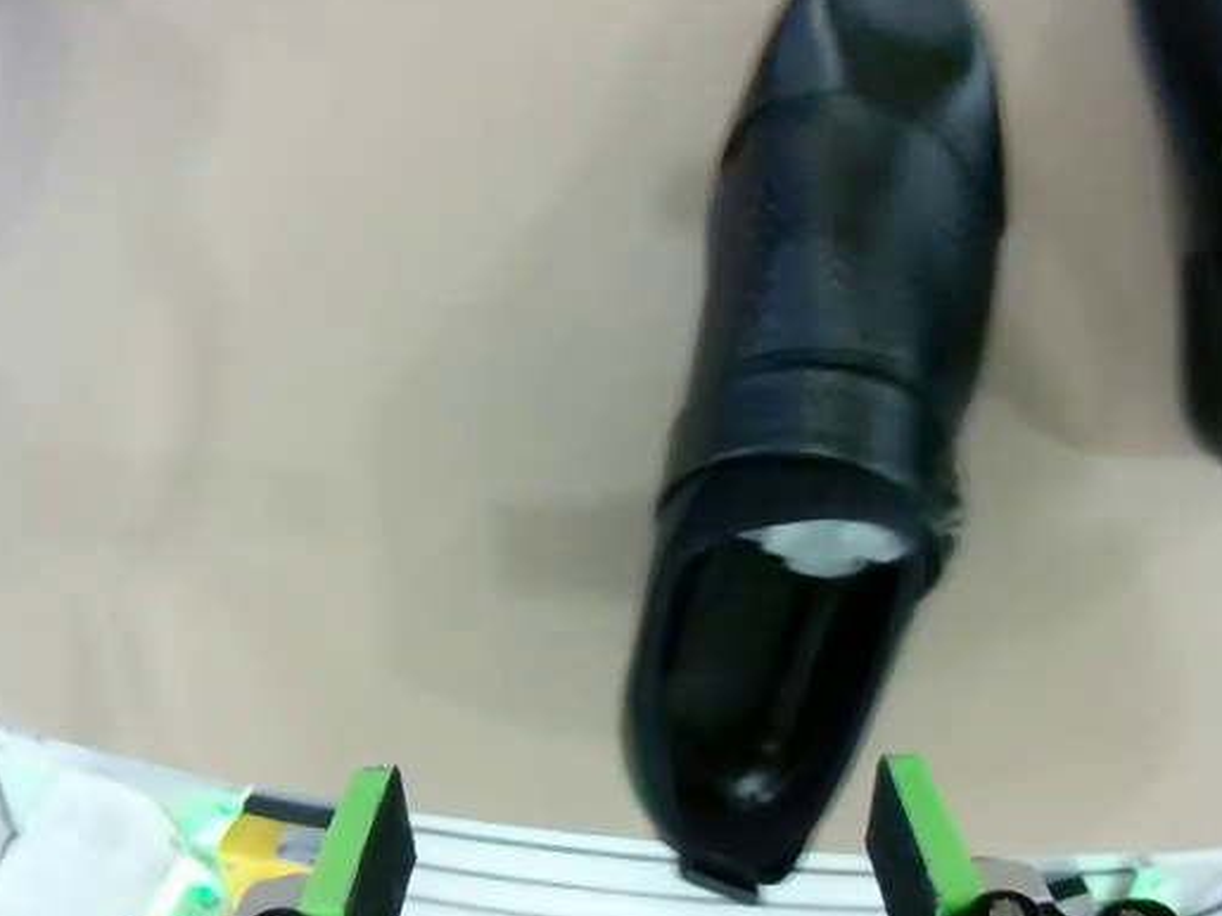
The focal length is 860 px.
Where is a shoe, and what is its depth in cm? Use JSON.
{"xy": [810, 506], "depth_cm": 17.8}
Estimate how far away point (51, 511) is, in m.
0.305
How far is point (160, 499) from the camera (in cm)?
29.8
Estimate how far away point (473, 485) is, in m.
0.286
